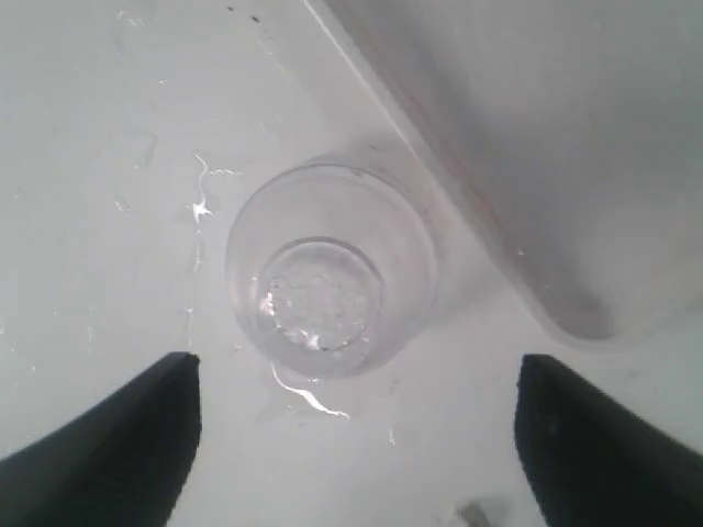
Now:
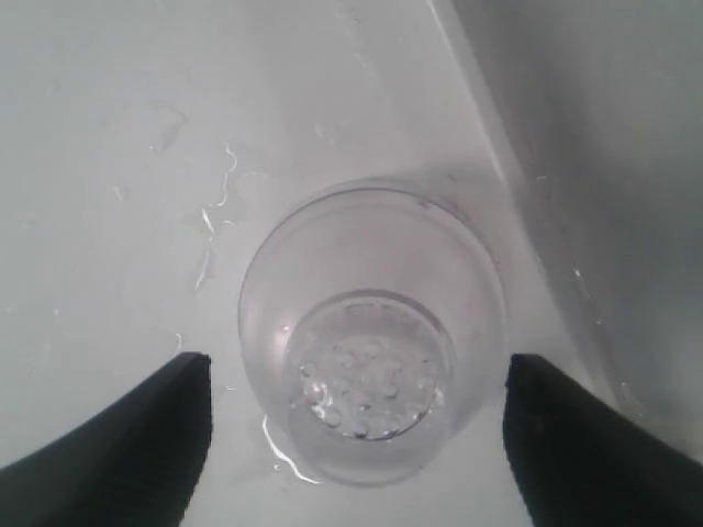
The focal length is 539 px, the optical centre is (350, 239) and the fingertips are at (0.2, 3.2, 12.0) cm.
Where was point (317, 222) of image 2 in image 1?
[274, 198]
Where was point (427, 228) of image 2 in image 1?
[360, 191]
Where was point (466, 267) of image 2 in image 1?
[395, 218]
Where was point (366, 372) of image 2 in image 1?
[317, 300]
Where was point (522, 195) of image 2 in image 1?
[430, 155]
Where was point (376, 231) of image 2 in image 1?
[319, 198]
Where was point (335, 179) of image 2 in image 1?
[283, 163]
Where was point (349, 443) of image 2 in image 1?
[318, 355]
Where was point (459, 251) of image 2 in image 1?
[389, 206]
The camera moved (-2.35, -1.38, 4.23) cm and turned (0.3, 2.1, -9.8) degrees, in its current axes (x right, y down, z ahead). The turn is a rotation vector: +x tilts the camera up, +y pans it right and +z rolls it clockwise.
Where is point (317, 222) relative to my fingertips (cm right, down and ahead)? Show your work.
In image 1: (274, 198)
Lens distortion: small
With the camera's turn undone = (274, 198) rotated by (-0.3, -2.1, 9.8) degrees = (262, 187)
Disparity in x = 262 - 317 = -55 px
Pixels from centre = 262 - 350 = -88 px
Depth = (focal length × move right - pixels from centre × move ahead) / disparity = (539 × (-2.35) - (-88) × 4.23) / (-55) = (-1266.65 - (-372.24)) / (-55) = -894.41 / (-55) = 16.3 cm
Right of the camera = (x - centre x) × depth / focal length = (317 - 350) × 16.3 / 539 = -1.0 cm
Down from the camera = (y - centre y) × depth / focal length = (222 - 239) × 16.3 / 539 = -0.5 cm
From the fingertips = (right, down, depth) - fingertips = (-1.0, -0.5, 16.3) - (0.2, 3.2, 12.0) = (-1.2, -3.7, 4.3) cm
If I closed now, would that point be between the fingertips? no
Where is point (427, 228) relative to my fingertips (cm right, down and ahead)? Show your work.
In image 1: (360, 191)
Lens distortion: small
With the camera's turn undone = (360, 191) rotated by (-0.3, -2.1, 9.8) degrees = (348, 195)
Disparity in x = 348 - 427 = -79 px
Pixels from centre = 348 - 350 = -2 px
Depth = (focal length × move right - pixels from centre × move ahead) / disparity = (539 × (-2.35) - (-2) × 4.23) / (-79) = (-1266.65 - (-8.46)) / (-79) = -1258.19 / (-79) = 15.9 cm
Right of the camera = (x - centre x) × depth / focal length = (427 - 350) × 15.9 / 539 = 2.3 cm
Down from the camera = (y - centre y) × depth / focal length = (228 - 239) × 15.9 / 539 = -0.3 cm
From the fingertips = (right, down, depth) - fingertips = (2.3, -0.3, 15.9) - (0.2, 3.2, 12.0) = (2.1, -3.5, 3.9) cm
If I closed now, would that point be between the fingertips? no
